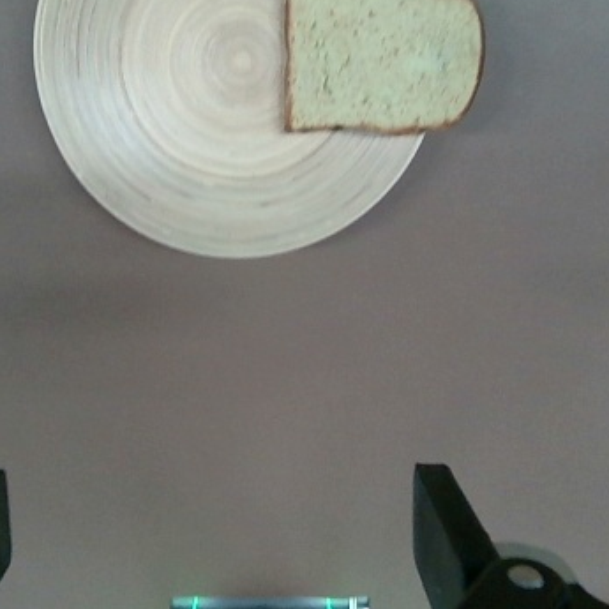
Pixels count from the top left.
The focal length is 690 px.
### Compute the distance along the gripper's forward axis from the finger tips to the plate located at x=200, y=126. Use cm. Roughly is fine.
39 cm

### The bread located at x=380, y=55 closer than 20 cm to the fingertips? True or false?
false

### Looking at the gripper, is the plate located at x=200, y=126 off to its left or its right?
left

